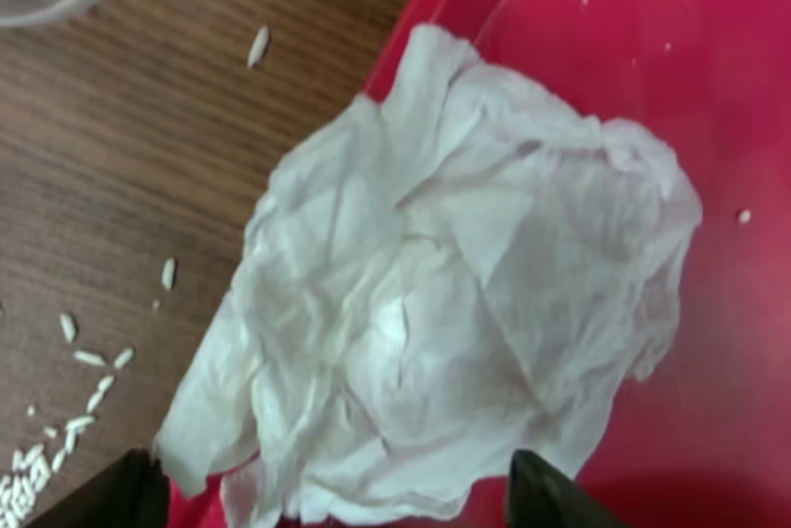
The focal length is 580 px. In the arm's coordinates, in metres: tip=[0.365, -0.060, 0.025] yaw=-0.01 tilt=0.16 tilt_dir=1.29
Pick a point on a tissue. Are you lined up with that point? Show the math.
Tissue: pixel (451, 304)
Spot straight below the gripper: (327, 434)
Offset right in the picture ≈ 0.023 m
Offset up in the picture ≈ 0.024 m
Picture right, in the arm's axes = (cos(yaw), sin(yaw)) = (cos(-0.01), sin(-0.01)) = (1.000, -0.010)
Picture up, in the arm's axes = (-sin(yaw), cos(yaw)) = (0.010, 1.000)
Move = offset right × picture right + offset up × picture up = 0.023 × (1.000, -0.010) + 0.024 × (0.010, 1.000) = (0.023, 0.024) m
Target = tip + move = (0.365, -0.060) + (0.023, 0.024) = (0.388, -0.036) m
Distance to move = √(0.023² + 0.024²) = 0.033 m
Lined up (within 0.02 m)? 0.033 ≥ 0.02, so no
